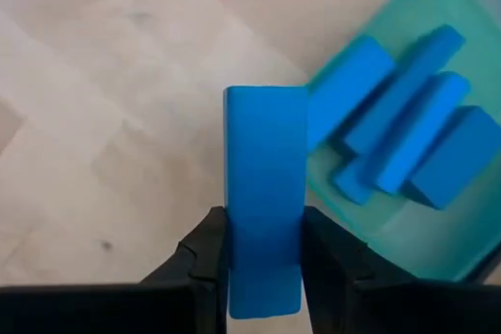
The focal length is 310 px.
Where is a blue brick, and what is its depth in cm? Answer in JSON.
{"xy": [264, 109], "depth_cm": 8.5}
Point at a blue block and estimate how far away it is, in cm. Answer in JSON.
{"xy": [430, 54], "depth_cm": 18.2}
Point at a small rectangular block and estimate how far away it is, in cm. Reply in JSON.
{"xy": [469, 143], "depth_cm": 18.8}
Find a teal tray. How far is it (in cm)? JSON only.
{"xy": [437, 241], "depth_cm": 22.6}
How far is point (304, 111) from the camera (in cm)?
8.7
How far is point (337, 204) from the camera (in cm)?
22.1
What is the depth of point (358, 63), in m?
0.182
